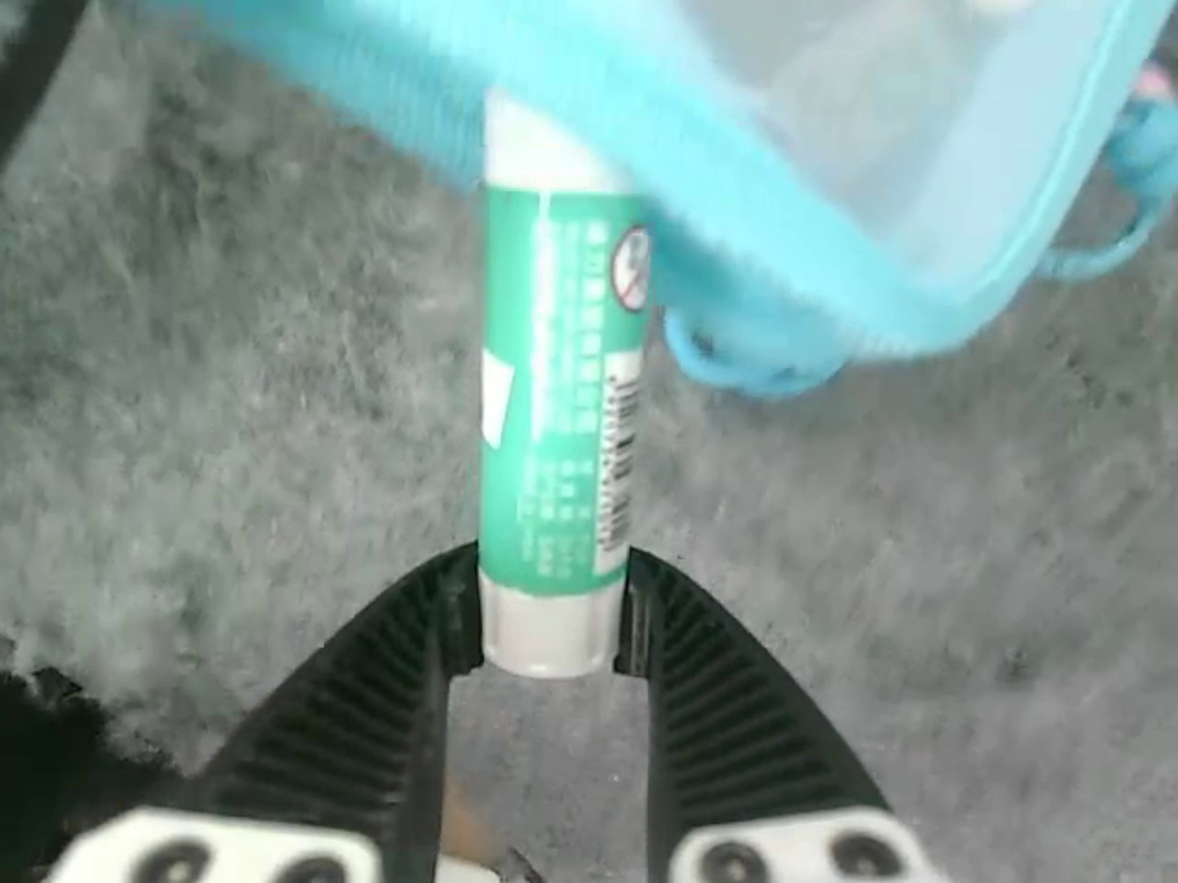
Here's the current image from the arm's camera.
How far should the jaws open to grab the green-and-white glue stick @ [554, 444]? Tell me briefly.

To grasp the green-and-white glue stick @ [554, 444], the gripper must open about 0.8 inches.

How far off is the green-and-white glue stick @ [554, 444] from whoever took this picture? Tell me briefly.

The green-and-white glue stick @ [554, 444] lies at roughly 3.9 inches from the camera.

